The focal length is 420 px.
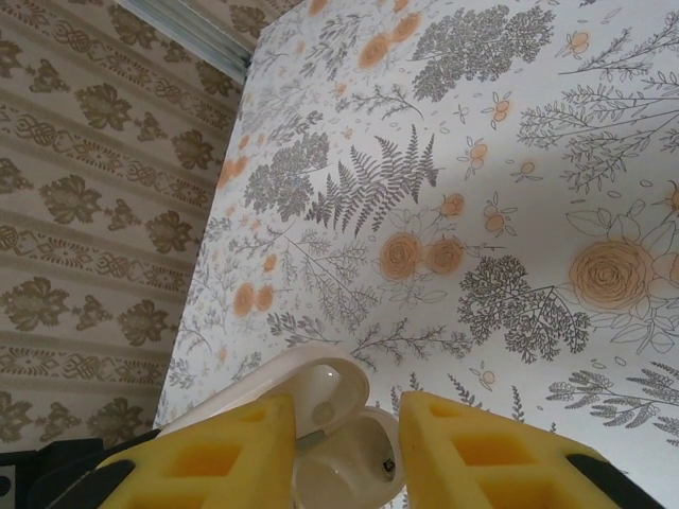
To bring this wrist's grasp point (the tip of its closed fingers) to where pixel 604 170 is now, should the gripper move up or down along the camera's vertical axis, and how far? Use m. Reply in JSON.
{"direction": "up", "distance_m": 0.086}

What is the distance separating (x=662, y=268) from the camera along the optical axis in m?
0.211

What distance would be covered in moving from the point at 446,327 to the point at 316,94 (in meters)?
0.331

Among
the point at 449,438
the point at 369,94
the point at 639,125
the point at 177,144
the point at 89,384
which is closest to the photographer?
the point at 449,438

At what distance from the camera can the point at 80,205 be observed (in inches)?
21.91

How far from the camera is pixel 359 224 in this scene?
37.6cm

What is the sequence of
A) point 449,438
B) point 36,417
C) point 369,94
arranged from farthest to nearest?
point 36,417 → point 369,94 → point 449,438

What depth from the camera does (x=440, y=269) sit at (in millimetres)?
303

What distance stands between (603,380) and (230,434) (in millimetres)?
215

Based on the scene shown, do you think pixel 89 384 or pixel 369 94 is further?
pixel 89 384

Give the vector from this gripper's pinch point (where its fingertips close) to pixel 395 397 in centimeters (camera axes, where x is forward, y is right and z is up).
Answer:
(20.6, 3.7, -6.8)

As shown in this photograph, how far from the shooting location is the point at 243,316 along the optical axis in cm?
46.4

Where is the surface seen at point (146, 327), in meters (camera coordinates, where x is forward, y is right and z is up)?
(0.612, -0.290, -0.108)

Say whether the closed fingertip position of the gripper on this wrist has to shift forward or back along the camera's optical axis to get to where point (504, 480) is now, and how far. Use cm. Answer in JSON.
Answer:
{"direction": "back", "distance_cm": 3.5}

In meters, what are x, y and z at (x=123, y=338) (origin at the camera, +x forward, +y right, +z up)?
(0.589, -0.313, -0.121)

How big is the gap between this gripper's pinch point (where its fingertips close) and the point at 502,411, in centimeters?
18.8

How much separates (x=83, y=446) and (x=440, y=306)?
0.222 metres

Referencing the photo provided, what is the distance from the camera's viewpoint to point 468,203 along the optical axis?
0.303 metres

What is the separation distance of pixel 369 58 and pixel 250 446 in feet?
1.447

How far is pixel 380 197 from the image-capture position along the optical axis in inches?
14.45

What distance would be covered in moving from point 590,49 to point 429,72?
5.26 inches

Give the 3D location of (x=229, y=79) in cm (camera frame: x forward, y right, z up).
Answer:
(72.7, -19.9, 30.9)

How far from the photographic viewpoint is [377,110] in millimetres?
405

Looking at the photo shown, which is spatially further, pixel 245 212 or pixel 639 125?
pixel 245 212

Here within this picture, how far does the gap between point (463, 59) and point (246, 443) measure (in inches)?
14.09

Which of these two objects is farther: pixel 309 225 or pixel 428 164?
pixel 309 225

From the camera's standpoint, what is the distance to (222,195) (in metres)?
0.588
